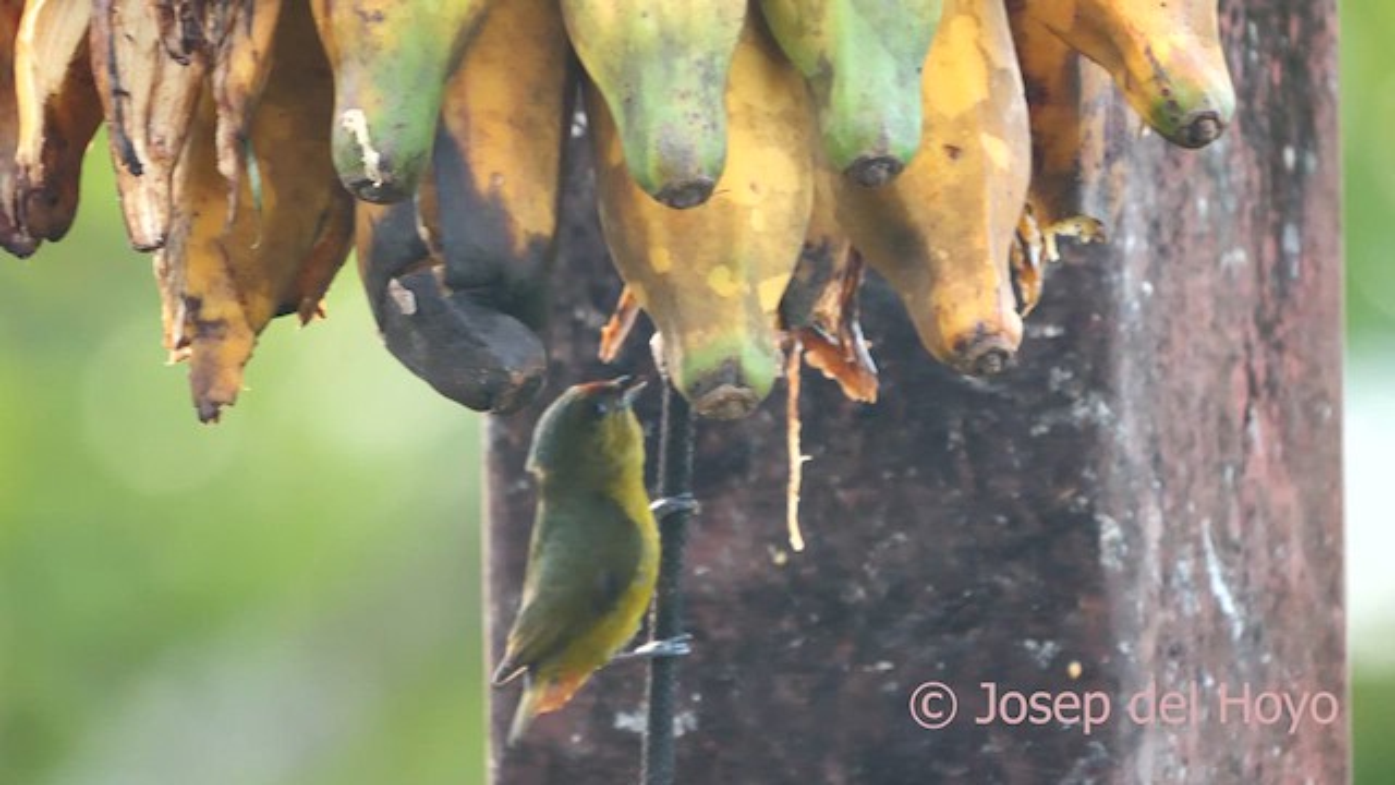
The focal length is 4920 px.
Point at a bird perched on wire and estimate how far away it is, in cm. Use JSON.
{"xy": [585, 548], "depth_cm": 129.3}
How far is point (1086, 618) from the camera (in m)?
1.439
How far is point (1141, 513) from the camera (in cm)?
144.5
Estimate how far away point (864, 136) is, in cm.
103.9
